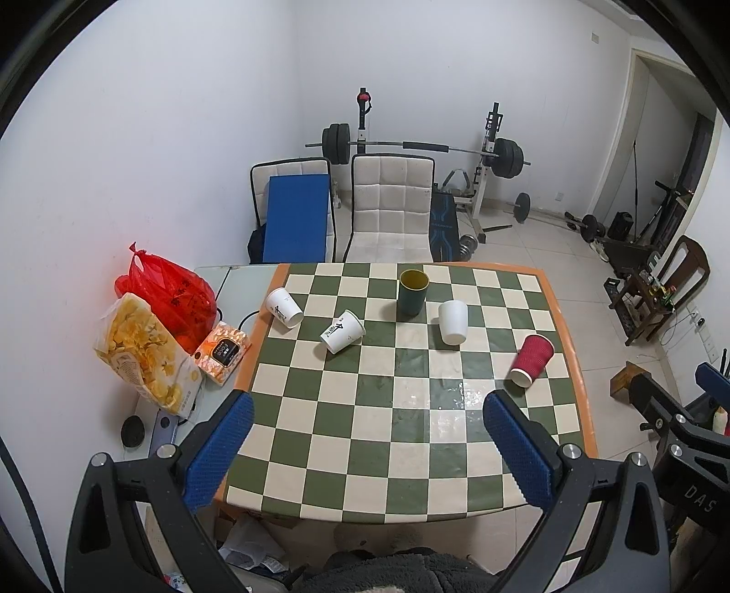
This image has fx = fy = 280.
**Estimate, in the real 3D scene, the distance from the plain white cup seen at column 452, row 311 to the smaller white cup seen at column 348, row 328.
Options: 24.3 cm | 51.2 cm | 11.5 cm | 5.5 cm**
24.3 cm

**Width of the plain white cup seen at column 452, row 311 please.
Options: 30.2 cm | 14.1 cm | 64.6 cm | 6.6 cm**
6.6 cm

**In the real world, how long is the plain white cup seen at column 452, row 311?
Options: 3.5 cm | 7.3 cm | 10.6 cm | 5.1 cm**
10.6 cm

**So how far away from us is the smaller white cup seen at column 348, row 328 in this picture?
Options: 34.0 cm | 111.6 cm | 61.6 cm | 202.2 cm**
61.6 cm

